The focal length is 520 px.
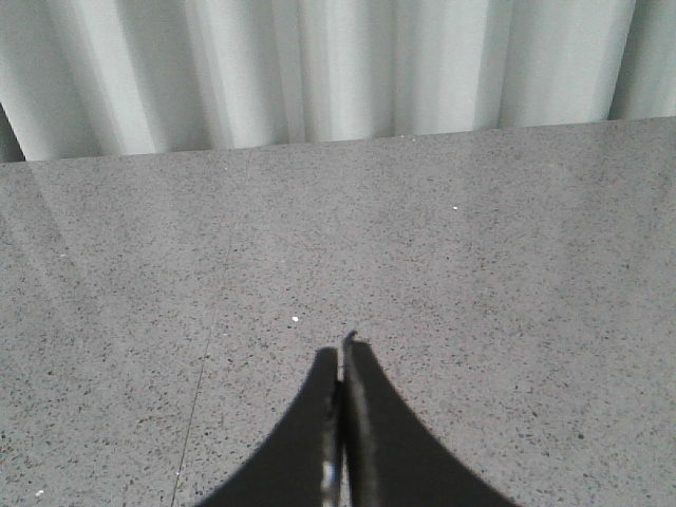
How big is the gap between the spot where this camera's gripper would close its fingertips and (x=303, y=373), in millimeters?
250

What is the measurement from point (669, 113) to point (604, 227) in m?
0.295

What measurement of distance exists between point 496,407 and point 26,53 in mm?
604

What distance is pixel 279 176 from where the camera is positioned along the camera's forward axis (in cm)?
58.2

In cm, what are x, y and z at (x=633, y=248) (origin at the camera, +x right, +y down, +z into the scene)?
(25.4, 0.6, 44.7)

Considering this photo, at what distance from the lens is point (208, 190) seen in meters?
0.565

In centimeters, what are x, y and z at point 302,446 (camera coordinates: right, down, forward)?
(-0.5, 3.0, 7.5)

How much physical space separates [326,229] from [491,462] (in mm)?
257

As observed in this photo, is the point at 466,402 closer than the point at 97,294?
Yes

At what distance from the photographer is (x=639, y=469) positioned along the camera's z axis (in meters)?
0.293

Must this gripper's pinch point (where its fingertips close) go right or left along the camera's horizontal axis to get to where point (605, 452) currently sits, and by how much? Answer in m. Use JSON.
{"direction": "right", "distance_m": 0.153}

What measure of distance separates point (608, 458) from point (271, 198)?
14.67 inches

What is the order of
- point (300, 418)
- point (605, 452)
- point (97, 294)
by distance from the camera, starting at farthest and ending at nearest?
point (97, 294) > point (605, 452) > point (300, 418)

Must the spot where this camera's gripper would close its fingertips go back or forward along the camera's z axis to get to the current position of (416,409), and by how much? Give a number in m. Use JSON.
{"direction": "forward", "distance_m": 0.215}

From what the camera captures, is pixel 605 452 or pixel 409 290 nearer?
pixel 605 452

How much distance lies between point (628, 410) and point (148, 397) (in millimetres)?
307

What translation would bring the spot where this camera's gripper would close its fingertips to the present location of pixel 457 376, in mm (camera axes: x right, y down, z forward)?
(80, 59, 234)

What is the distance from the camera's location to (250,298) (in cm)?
42.2

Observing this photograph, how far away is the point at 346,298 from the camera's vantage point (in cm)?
41.6

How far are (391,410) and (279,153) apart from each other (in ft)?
1.849

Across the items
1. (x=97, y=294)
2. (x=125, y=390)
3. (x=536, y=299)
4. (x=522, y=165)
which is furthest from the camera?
(x=522, y=165)

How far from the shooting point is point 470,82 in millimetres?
617

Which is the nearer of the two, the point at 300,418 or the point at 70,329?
the point at 300,418

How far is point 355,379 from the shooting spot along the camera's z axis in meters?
0.095

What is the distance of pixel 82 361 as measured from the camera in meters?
0.379

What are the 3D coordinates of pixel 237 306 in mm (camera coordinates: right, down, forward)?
(-78, 52, 415)

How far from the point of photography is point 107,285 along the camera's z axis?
1.464ft
